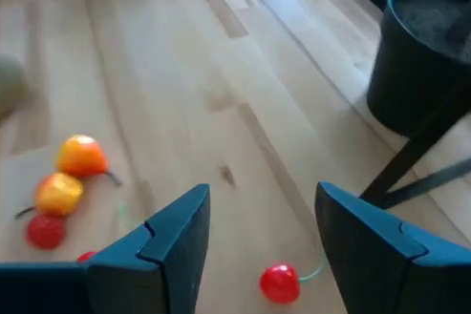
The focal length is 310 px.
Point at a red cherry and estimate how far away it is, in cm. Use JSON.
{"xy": [278, 282], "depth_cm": 19.2}
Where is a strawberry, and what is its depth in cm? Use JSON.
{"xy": [45, 235], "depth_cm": 20.9}
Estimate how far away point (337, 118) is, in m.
0.295
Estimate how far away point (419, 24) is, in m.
0.236
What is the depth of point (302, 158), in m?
0.267
